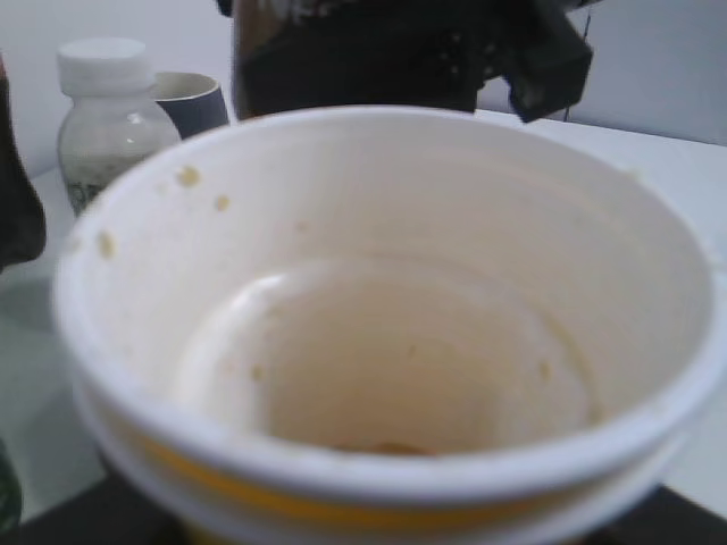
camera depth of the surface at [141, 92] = 0.26 m
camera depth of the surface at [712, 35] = 0.56 m
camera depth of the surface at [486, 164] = 0.09 m
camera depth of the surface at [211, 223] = 0.08 m
